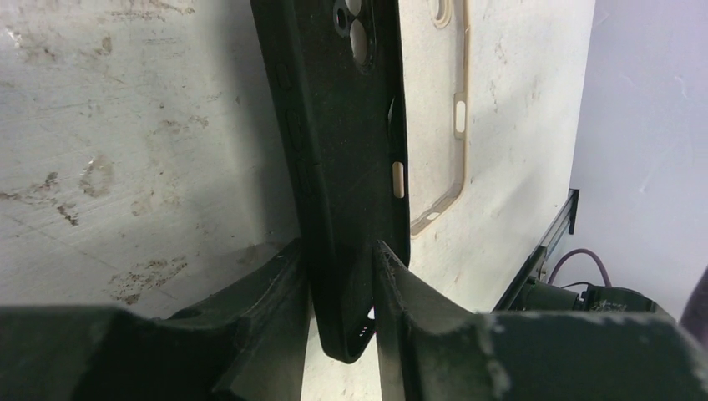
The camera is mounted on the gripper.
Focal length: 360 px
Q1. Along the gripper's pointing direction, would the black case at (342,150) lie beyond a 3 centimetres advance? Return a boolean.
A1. False

